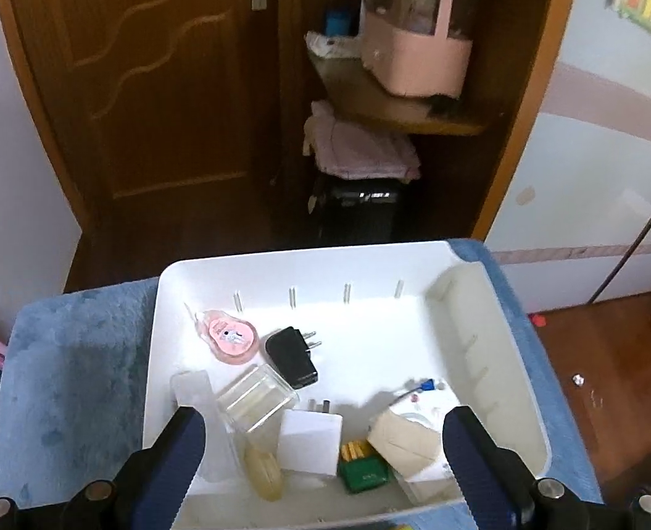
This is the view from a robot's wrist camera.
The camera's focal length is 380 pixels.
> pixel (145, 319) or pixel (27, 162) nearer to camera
Pixel (145, 319)
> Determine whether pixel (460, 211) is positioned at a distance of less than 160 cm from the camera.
Yes
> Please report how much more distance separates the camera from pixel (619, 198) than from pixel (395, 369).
Around 45 cm
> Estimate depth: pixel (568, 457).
Around 30 cm
